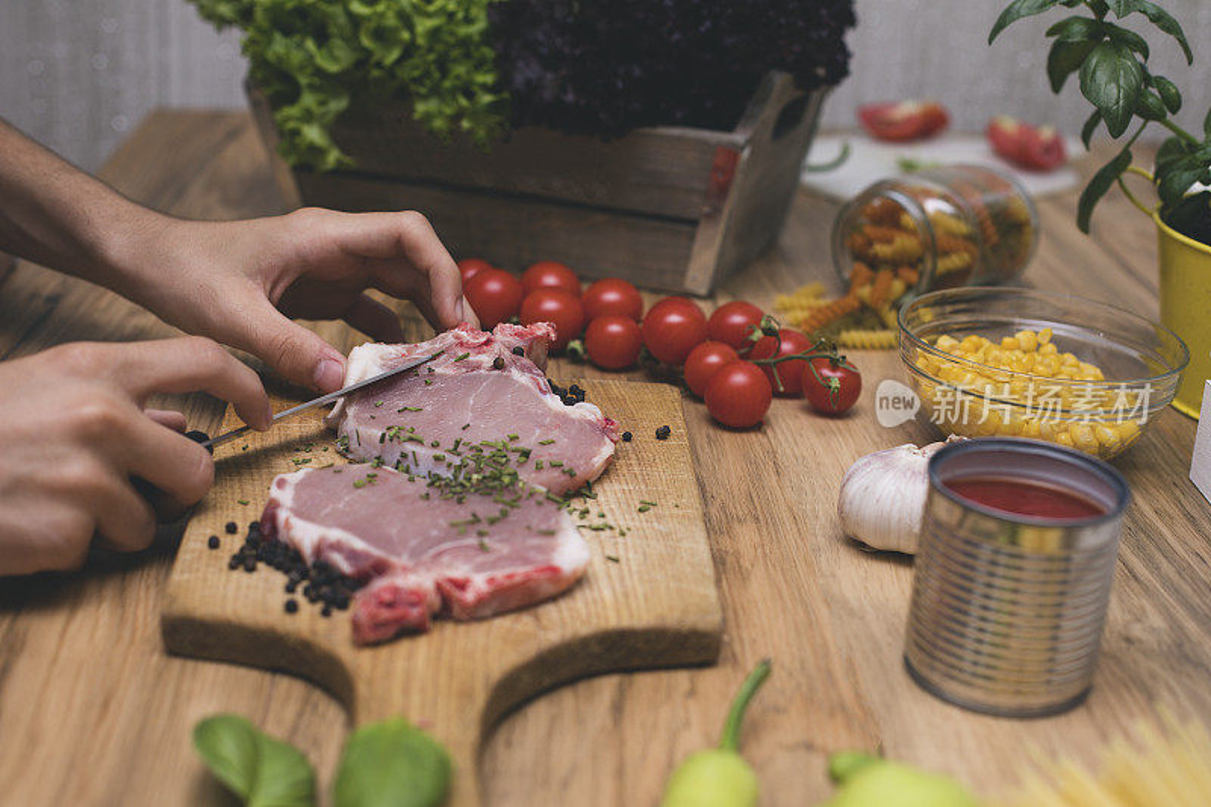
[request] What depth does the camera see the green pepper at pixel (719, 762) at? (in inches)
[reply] 24.2 in
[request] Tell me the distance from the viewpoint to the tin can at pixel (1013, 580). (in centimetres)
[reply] 64.2 cm
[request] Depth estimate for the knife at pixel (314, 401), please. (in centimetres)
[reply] 79.1 cm
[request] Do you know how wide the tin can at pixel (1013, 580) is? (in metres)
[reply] 0.073 m
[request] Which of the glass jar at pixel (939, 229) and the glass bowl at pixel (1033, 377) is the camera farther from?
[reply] The glass jar
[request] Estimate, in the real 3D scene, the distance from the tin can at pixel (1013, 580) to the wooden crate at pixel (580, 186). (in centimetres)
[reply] 45.6 cm
